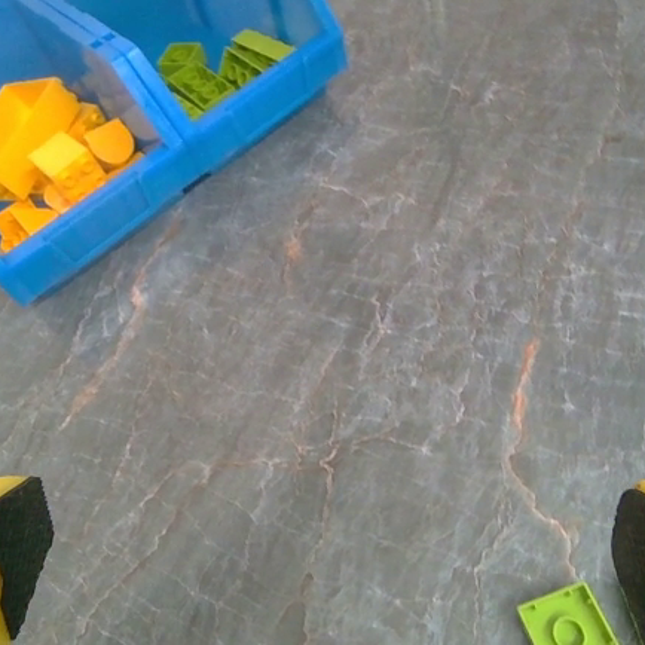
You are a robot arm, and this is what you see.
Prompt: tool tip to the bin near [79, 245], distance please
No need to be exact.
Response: About 35cm.

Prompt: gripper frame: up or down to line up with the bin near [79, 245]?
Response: Down.

